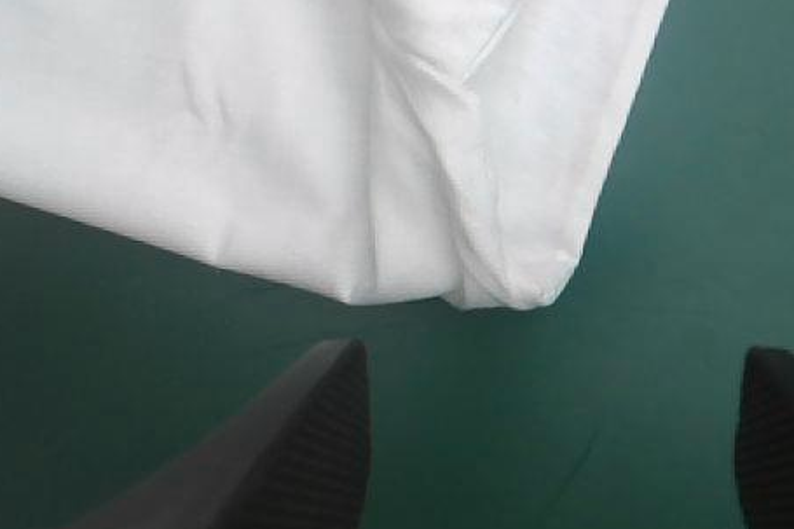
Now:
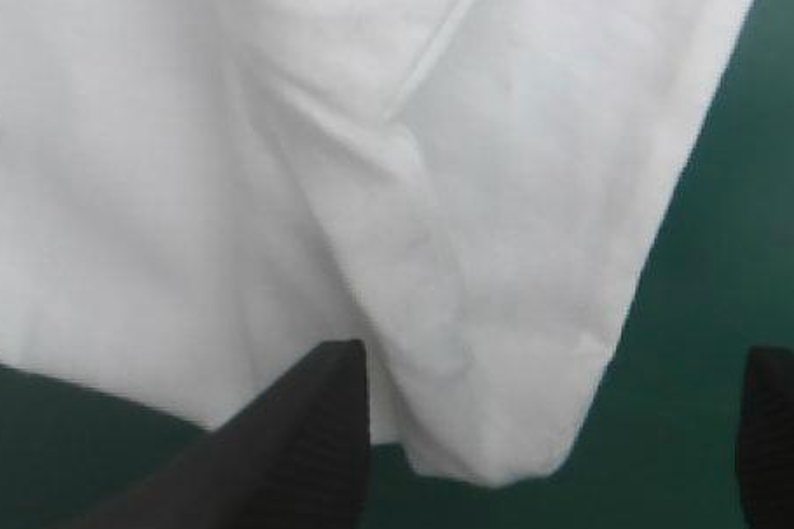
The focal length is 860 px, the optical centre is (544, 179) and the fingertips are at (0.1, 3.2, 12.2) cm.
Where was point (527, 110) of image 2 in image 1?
[528, 114]
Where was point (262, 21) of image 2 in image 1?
[409, 26]
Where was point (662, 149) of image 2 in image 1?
[603, 135]
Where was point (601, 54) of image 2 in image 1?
[569, 82]
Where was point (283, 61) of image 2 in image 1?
[417, 45]
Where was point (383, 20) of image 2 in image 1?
[468, 27]
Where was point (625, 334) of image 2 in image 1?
[585, 248]
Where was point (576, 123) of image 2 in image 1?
[555, 120]
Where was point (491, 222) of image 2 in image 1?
[507, 182]
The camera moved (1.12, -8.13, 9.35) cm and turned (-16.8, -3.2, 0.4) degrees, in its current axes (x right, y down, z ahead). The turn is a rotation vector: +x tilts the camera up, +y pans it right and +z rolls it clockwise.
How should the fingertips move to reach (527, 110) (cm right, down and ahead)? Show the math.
Same point in image 1: (528, 114)
Lens distortion: small
Corrected for the turn = (528, 114) rotated by (16.8, 3.2, -0.4) degrees = (576, -153)
Parallax in y = -153 - 110 = -263 px
Pixels from centre = -153 - 179 = -332 px
Depth = (focal length * move down - pixels from centre * move ahead) / parallax = (860 * (-8.13) - (-332) * 9.35) / (-263) = (-6991.8 - (-3104.2)) / (-263) = -3887.6 / (-263) = 14.8 cm
Right of the camera = (x - centre x) * depth / focal length = (527 - 544) * 14.8 / 860 = -0.3 cm
Down from the camera = (y - centre y) * depth / focal length = (110 - 179) * 14.8 / 860 = -1.2 cm
Offset = (right, down, depth) - fingertips = (-0.3, -1.2, 14.8) - (0.1, 3.2, 12.2) = (-0.4, -4.4, 2.6) cm
Between the fingers? no
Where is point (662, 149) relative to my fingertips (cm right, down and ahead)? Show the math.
Same point in image 1: (603, 135)
Lens distortion: small
Corrected for the turn = (603, 135) rotated by (16.8, 3.2, -0.4) degrees = (656, -131)
Parallax in y = -131 - 149 = -280 px
Pixels from centre = -131 - 179 = -310 px
Depth = (focal length * move down - pixels from centre * move ahead) / parallax = (860 * (-8.13) - (-310) * 9.35) / (-280) = (-6991.8 - (-2898.5)) / (-280) = -4093.3 / (-280) = 14.6 cm
Right of the camera = (x - centre x) * depth / focal length = (662 - 544) * 14.6 / 860 = 2.0 cm
Down from the camera = (y - centre y) * depth / focal length = (149 - 179) * 14.6 / 860 = -0.5 cm
Offset = (right, down, depth) - fingertips = (2.0, -0.5, 14.6) - (0.1, 3.2, 12.2) = (1.9, -3.7, 2.4) cm
Between the fingers? no
